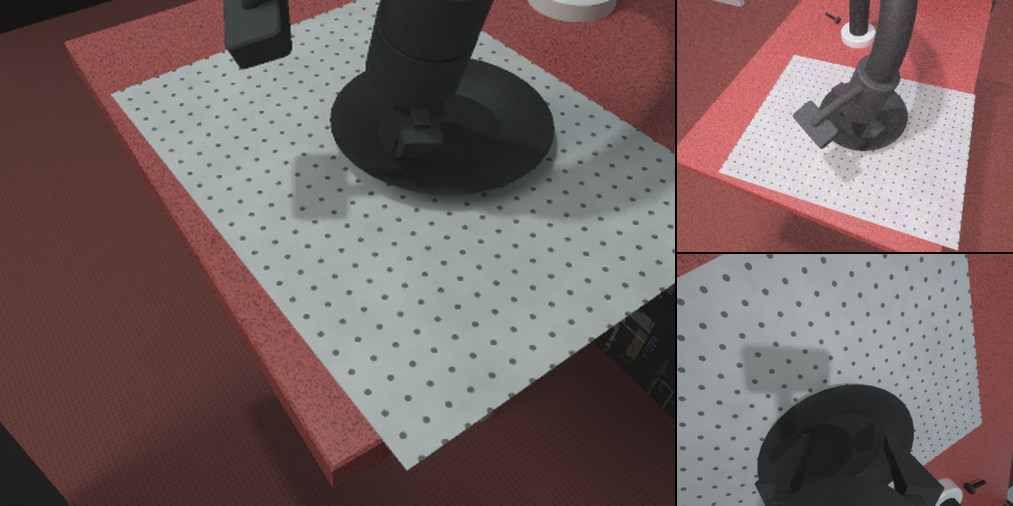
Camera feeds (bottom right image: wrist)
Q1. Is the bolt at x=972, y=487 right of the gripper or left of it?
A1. Right!

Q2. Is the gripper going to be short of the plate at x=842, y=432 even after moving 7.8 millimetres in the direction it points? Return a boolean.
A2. True

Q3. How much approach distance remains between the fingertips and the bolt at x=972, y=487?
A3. 2.8 inches forward.

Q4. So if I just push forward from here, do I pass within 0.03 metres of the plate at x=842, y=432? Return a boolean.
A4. True

